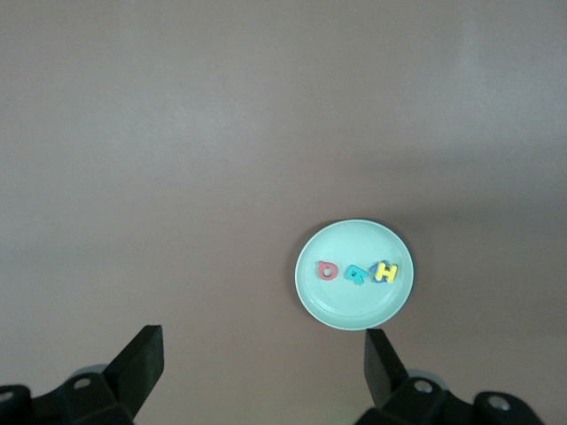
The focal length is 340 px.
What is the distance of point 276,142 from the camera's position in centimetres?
56.4

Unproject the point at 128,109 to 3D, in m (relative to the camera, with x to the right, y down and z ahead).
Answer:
(-0.260, -0.176, 0.561)

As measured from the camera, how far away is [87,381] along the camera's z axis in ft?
0.344

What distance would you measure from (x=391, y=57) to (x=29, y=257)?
71.5cm

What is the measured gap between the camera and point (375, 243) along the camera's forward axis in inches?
23.19

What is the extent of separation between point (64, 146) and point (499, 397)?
67.2cm

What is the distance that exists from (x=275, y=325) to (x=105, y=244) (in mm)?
340

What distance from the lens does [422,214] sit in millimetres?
581

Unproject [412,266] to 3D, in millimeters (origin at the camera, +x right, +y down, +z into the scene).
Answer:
(210, 83, 570)

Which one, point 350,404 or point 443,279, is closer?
point 443,279

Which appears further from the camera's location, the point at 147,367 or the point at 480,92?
the point at 480,92

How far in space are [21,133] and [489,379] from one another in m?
0.945

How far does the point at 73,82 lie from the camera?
21.86 inches

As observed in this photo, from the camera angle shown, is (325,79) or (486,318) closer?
(325,79)

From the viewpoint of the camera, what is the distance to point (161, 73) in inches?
21.54

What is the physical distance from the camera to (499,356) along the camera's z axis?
24.78 inches

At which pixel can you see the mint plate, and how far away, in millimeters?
(337, 310), 616 millimeters

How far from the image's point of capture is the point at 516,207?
573mm
